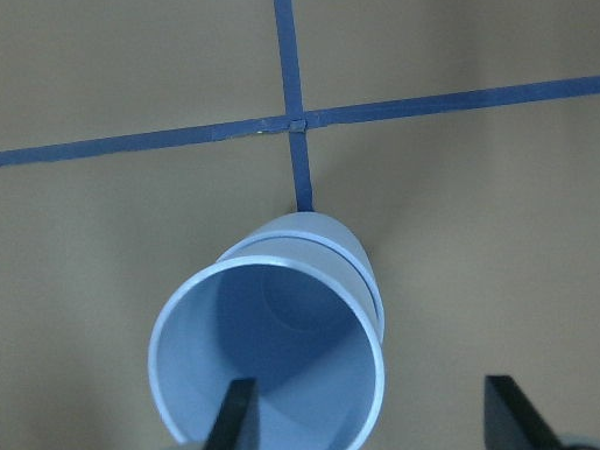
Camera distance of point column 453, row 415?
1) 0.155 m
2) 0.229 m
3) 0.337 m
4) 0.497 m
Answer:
3)
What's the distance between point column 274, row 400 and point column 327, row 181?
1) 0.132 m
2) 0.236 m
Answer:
1)
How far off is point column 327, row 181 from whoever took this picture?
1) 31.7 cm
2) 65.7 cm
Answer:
1)
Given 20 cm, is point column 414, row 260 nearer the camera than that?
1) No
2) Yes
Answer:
1)
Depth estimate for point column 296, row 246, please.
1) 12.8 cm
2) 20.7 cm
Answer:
2)
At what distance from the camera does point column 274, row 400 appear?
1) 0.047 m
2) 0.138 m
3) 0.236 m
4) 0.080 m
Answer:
3)
